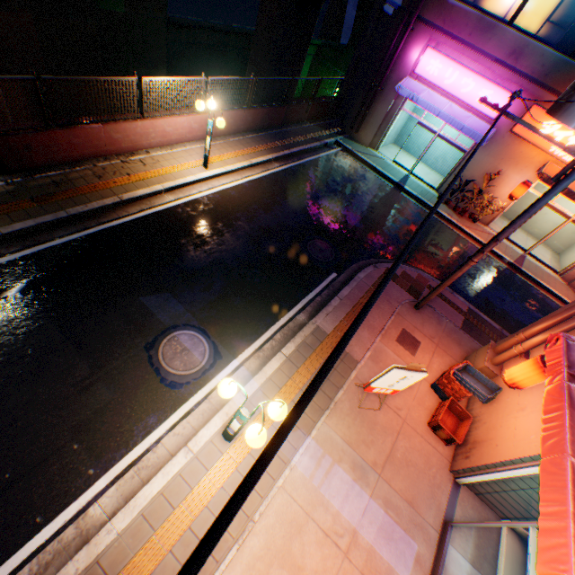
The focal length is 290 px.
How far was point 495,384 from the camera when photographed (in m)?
7.09

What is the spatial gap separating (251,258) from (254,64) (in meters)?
11.6

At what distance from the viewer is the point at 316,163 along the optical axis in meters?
14.3

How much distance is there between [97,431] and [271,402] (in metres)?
3.39

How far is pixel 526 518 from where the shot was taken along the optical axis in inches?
229

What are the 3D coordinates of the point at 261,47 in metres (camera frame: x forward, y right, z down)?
(13.69, -1.22, -11.44)

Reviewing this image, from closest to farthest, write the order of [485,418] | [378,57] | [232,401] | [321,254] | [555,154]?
[232,401] < [485,418] < [321,254] < [555,154] < [378,57]

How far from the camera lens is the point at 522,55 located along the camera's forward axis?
38.9 feet

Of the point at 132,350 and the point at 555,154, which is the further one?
the point at 555,154

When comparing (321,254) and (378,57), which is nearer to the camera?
(321,254)

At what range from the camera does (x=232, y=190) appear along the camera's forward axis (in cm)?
1063

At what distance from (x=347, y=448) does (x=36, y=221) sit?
889 centimetres

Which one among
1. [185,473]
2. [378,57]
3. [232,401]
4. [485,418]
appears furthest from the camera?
[378,57]

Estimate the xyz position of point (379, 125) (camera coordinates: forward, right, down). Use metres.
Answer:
(16.28, 5.22, -9.18)

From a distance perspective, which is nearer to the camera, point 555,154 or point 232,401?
point 232,401

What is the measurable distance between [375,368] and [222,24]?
28612 millimetres

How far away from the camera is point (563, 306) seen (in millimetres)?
7355

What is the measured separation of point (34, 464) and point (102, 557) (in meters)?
1.79

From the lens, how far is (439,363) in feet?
27.6

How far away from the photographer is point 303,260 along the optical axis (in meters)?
9.55

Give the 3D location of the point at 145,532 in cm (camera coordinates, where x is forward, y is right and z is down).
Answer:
(432, -214, 368)

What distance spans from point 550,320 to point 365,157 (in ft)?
41.3

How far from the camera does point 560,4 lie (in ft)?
36.4
